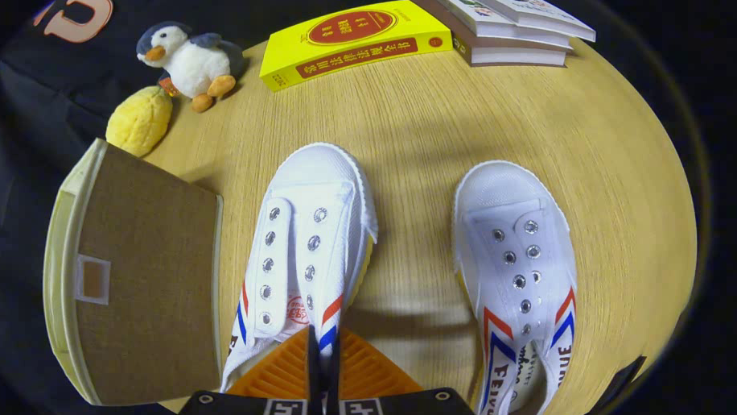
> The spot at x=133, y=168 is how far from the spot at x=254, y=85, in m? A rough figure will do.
0.27
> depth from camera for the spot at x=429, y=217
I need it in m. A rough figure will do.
0.21
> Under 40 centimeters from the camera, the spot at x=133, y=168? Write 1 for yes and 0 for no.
1
